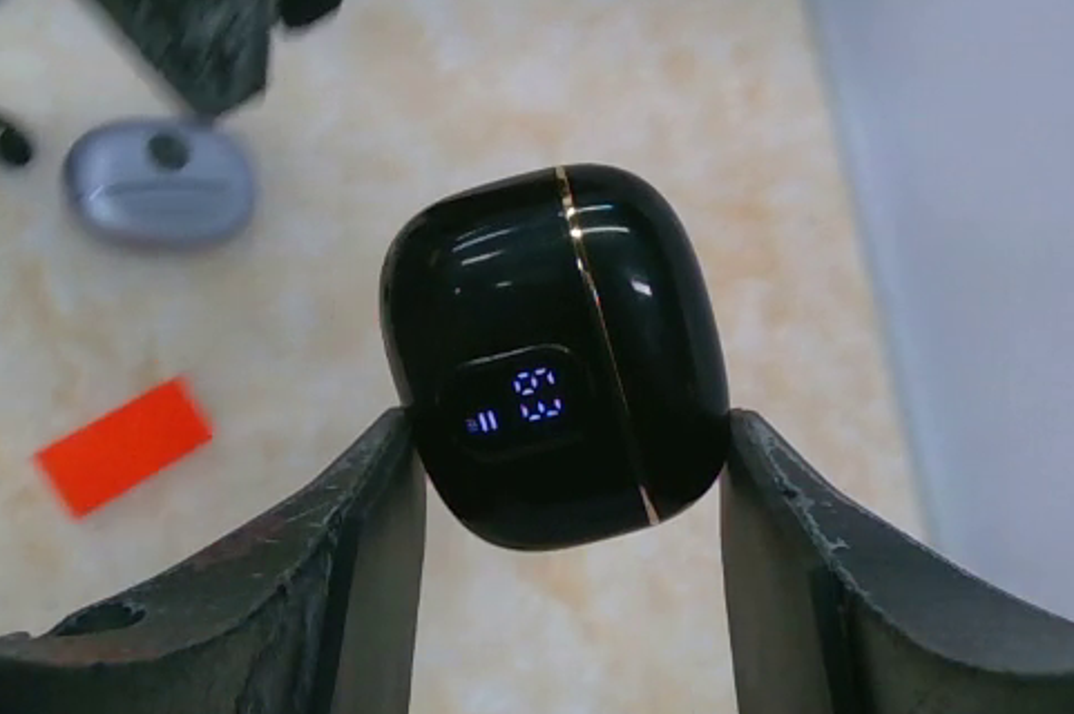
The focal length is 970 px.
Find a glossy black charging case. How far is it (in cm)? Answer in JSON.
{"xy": [548, 326], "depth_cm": 12.2}
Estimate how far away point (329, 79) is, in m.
0.405
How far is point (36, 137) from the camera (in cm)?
33.5
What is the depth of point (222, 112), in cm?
13.3
